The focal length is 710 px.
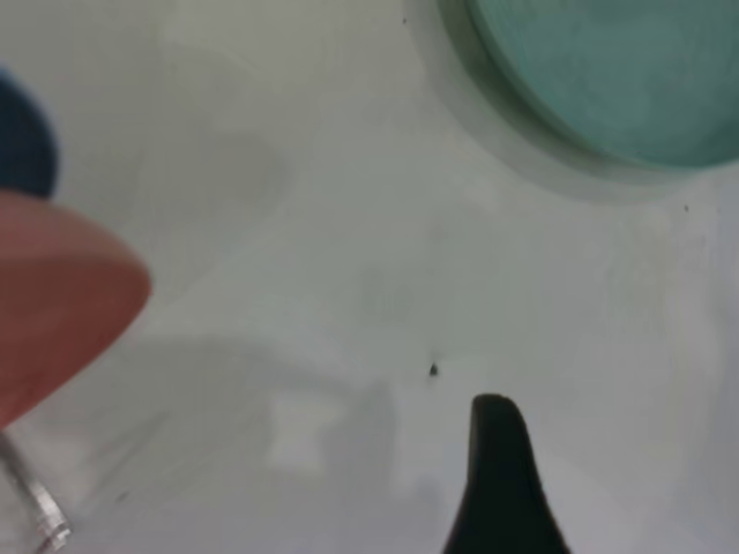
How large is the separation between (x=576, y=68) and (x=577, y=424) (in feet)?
0.550

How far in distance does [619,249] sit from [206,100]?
19.9 cm

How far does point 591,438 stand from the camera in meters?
0.317

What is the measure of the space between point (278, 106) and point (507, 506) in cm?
22.9

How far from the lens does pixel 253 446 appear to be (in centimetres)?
26.6

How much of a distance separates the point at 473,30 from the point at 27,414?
24.5 cm

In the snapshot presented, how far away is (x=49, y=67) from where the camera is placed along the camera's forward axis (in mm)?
262

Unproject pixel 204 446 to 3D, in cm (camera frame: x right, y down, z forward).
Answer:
(-6.3, 5.9, 26.1)

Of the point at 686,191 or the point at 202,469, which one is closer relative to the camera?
the point at 202,469

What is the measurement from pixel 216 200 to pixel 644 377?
0.210 m

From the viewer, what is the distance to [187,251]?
26.9cm

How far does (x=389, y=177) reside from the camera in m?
0.302

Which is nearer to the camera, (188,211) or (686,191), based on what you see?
(188,211)

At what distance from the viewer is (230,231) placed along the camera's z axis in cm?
27.6

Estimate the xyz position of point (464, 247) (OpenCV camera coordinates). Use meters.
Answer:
(0.038, -0.017, 0.309)

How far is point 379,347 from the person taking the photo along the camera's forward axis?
0.288m

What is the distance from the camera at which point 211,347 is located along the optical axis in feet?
0.875

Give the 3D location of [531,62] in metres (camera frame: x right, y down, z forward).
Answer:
(0.072, -0.104, 0.332)

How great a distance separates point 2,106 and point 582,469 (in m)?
0.272

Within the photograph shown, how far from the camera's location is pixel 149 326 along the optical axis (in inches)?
10.23

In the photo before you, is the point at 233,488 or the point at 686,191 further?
the point at 686,191
